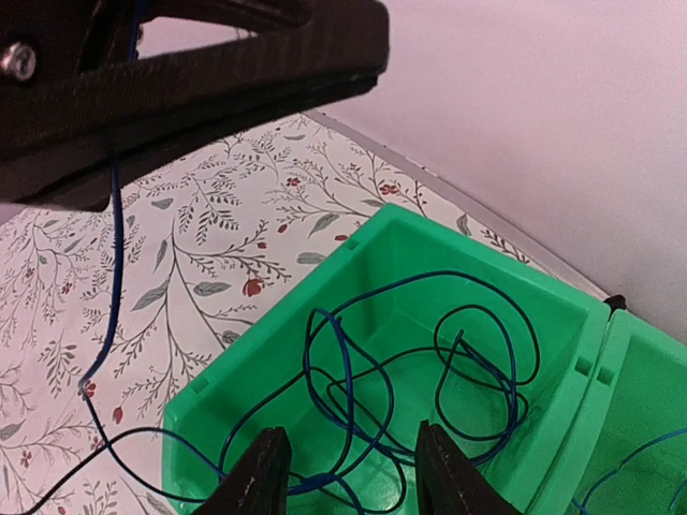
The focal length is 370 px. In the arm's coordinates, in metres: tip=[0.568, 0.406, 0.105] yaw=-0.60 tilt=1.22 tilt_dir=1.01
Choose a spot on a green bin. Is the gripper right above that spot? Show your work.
Green bin: at (399, 244)
Where the gripper would land: (368, 487)
Offset right in the picture ~ 0.025 m
Offset up in the picture ~ 0.102 m
Picture right, in the arm's axes = (cos(yaw), sin(yaw)) = (cos(-0.60), sin(-0.60)) = (0.825, -0.565)
Picture up, in the arm's axes = (-sin(yaw), cos(yaw)) = (0.565, 0.825)
Move = offset right * picture right + offset up * picture up = 0.025 * (0.825, -0.565) + 0.102 * (0.565, 0.825) = (0.078, 0.070) m
Target = tip + move = (0.568, 0.406) + (0.078, 0.070) = (0.646, 0.476) m
Length of the move = sqrt(0.078**2 + 0.070**2) = 0.105 m
Lined up (within 0.02 m)? 0.105 >= 0.02, so no
